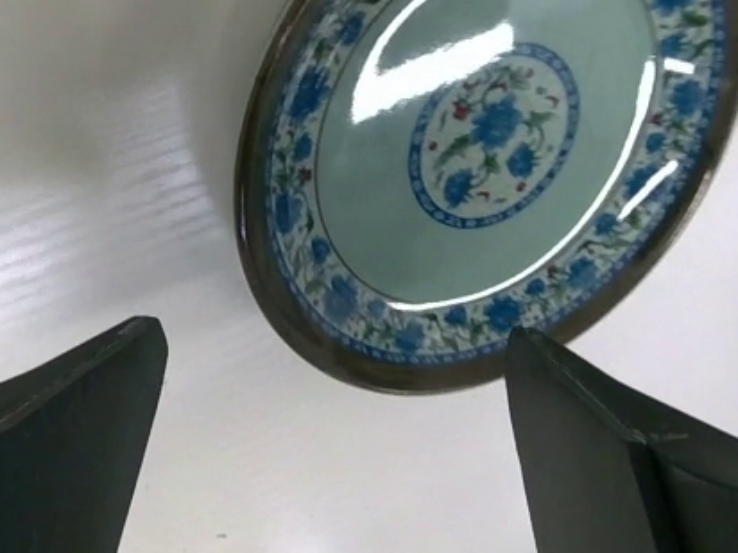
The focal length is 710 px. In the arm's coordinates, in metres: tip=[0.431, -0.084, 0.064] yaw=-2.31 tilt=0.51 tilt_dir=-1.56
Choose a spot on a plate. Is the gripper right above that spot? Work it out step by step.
Plate: at (495, 99)
Going straight down, the gripper lands at: (289, 271)
Error right in the picture ≈ 0.061 m
Error up in the picture ≈ 0.033 m
Picture right, in the arm's axes = (cos(yaw), sin(yaw)) = (cos(-2.31), sin(-2.31)) = (-0.674, -0.739)
Picture up, in the arm's axes = (-sin(yaw), cos(yaw)) = (0.739, -0.674)
Move = error right × picture right + error up × picture up = 0.061 × (-0.674, -0.739) + 0.033 × (0.739, -0.674) = (-0.017, -0.067) m
Target = tip + move = (0.431, -0.084) + (-0.017, -0.067) = (0.414, -0.151) m
Length of the move = √((-0.017)² + (-0.067)²) = 0.069 m
Lined up (within 0.02 m)? 0.069 ≥ 0.02, so no
